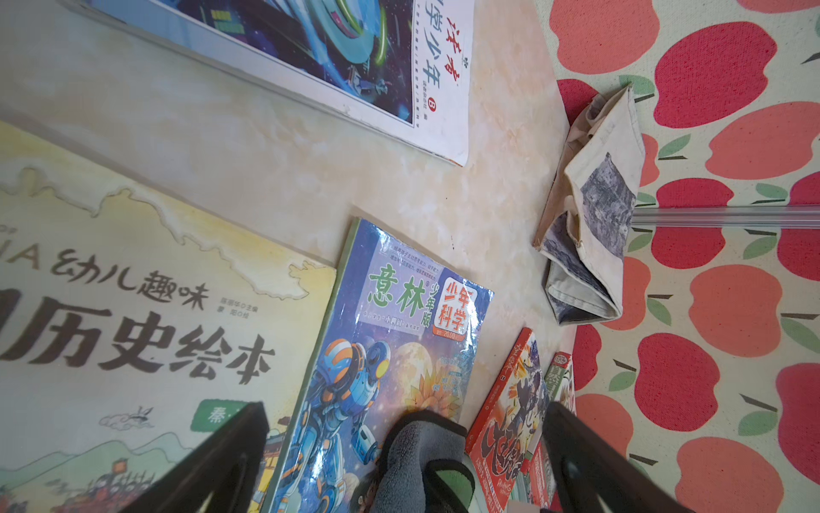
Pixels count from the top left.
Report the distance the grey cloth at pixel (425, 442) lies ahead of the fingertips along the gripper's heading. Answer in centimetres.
Still 8.7 centimetres.
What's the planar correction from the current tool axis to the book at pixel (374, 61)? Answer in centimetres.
The alignment correction needed for the book at pixel (374, 61) in gripper coordinates is 2.1 centimetres to the left and 10.8 centimetres up.
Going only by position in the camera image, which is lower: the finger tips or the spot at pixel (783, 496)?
The spot at pixel (783, 496) is lower in the camera image.
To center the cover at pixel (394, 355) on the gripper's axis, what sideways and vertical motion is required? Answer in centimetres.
Go 0.9 centimetres to the left and 8.9 centimetres down.
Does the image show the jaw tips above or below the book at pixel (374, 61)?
The jaw tips appear below the book at pixel (374, 61) in the image.
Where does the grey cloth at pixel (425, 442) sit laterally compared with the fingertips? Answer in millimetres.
17 millimetres to the right, approximately.
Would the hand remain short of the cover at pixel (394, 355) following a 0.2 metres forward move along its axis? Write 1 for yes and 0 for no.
0
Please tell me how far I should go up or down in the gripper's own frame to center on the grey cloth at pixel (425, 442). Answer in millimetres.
Move 158 millimetres down.
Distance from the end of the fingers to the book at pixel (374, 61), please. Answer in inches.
I estimate 7.9 inches.
